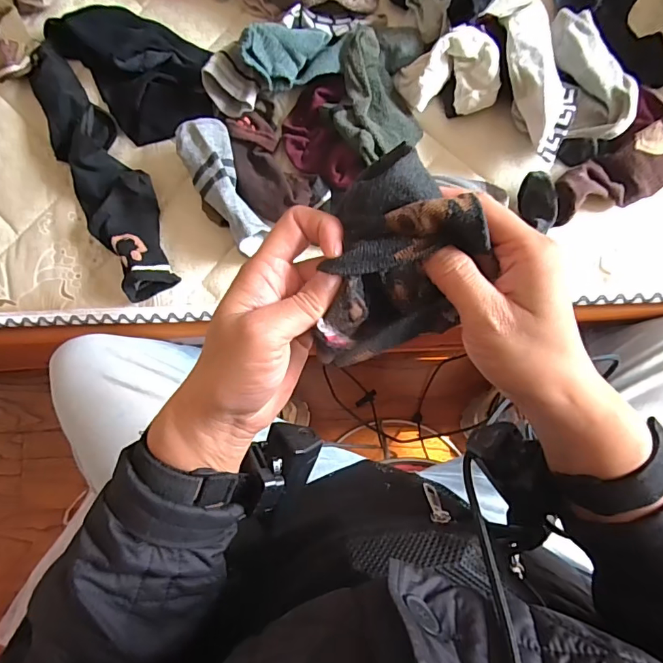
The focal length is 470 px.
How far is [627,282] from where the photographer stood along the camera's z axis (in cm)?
52.2

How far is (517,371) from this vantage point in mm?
231

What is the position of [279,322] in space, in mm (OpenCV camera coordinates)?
(-26, -4, 232)

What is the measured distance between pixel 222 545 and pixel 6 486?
38.67 inches

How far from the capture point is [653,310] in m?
0.531

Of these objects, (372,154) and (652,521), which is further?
(372,154)

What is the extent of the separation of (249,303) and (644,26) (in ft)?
2.015

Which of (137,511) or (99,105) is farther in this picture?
(99,105)

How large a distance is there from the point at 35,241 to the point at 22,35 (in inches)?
9.62

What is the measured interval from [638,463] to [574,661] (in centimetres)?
10.0

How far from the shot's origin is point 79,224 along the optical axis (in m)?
0.563

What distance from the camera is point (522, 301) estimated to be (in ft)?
0.745

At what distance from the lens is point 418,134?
538mm

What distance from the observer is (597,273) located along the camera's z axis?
1.724 feet

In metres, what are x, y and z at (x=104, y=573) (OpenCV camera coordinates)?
(-0.129, 0.137, 0.265)

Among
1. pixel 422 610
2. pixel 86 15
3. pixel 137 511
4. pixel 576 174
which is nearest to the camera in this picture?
pixel 422 610

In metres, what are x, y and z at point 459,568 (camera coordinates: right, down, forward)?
(0.077, 0.144, 0.284)

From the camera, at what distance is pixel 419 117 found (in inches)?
21.55

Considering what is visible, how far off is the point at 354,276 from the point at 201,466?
13.9cm

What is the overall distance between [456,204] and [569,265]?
1.233 feet

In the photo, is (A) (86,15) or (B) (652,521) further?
(A) (86,15)

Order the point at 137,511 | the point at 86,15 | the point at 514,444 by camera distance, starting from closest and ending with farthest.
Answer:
the point at 137,511 < the point at 514,444 < the point at 86,15

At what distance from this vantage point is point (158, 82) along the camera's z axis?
0.532 meters
